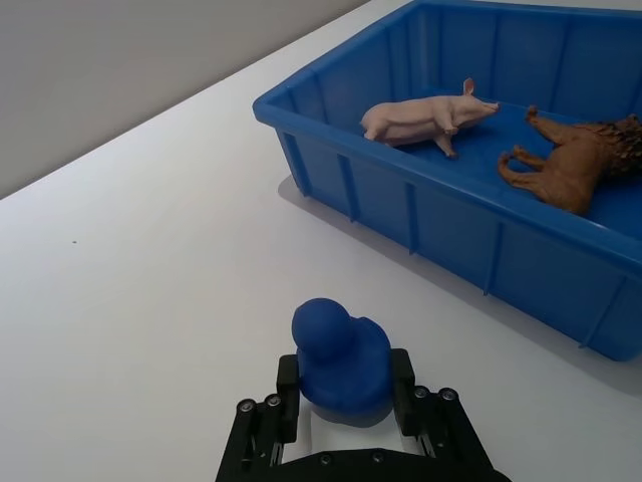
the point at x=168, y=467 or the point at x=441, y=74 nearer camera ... The point at x=168, y=467.
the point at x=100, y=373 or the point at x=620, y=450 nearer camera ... The point at x=620, y=450.
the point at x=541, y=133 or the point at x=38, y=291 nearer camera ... The point at x=541, y=133.
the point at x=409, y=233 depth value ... 20.6 centimetres.
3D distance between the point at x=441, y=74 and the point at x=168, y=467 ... 32.5 centimetres.
